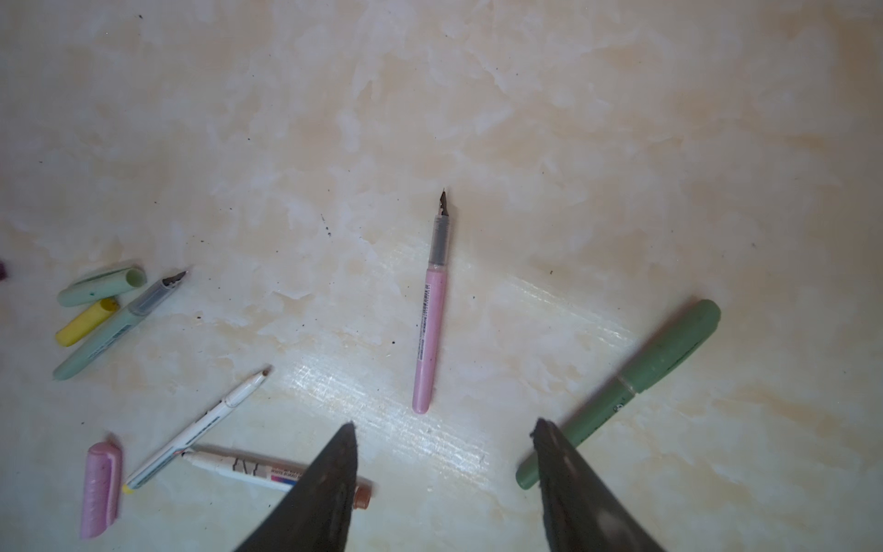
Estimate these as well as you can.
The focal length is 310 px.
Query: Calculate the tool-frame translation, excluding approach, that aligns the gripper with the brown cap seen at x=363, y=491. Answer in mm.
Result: Left: 50 mm / down: 119 mm.
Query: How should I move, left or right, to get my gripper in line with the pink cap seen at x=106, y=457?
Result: Left.
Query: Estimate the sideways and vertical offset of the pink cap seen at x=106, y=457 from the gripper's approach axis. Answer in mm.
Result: Left: 232 mm / down: 120 mm.
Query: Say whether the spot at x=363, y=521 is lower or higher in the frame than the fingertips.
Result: Lower.
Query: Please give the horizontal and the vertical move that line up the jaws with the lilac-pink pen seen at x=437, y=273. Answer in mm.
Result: Left: 3 mm / up: 3 mm.
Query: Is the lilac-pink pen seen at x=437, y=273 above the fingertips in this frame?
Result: Yes.
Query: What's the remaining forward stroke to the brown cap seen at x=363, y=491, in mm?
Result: 51 mm.
